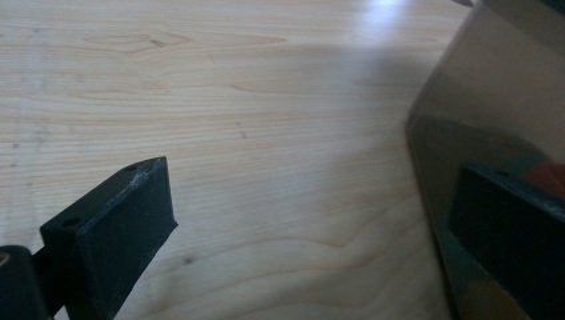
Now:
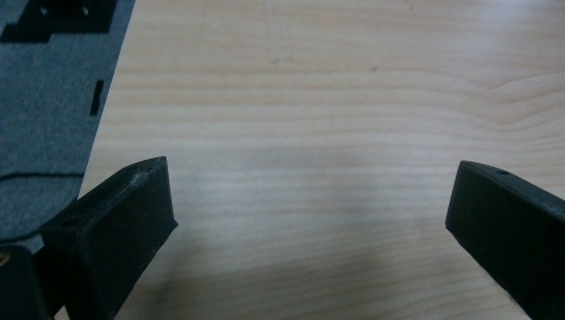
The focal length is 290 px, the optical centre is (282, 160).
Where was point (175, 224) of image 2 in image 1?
on the gripper
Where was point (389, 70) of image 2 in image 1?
[214, 251]
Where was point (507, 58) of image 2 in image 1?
[355, 190]
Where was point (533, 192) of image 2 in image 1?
on the gripper
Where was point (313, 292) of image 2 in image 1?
out of view
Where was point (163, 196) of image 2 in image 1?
on the gripper
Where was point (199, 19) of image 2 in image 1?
out of view
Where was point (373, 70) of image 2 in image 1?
[190, 258]
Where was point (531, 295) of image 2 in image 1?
on the gripper
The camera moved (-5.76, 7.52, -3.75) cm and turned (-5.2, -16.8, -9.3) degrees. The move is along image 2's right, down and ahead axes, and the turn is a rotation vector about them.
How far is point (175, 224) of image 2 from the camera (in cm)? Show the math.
Same point in image 1: it moves with the camera, so can't triangulate
Depth ≈ 10.9 cm
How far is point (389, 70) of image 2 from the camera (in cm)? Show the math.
Same point in image 1: (214, 251)
Lens distortion: small
Corrected for the turn = (214, 251) rotated by (5.2, 16.8, 9.3) degrees = (290, 216)
Disparity in y = 216 - 70 = 146 px
Pixels from centre = 216 - 160 = 56 px
Depth = (focal length × move down - pixels from centre × move ahead) / disparity = (290 × 7.52 - 56 × (-3.75)) / 146 = (2180.8 - (-210)) / 146 = 2390.8 / 146 = 16.4 cm
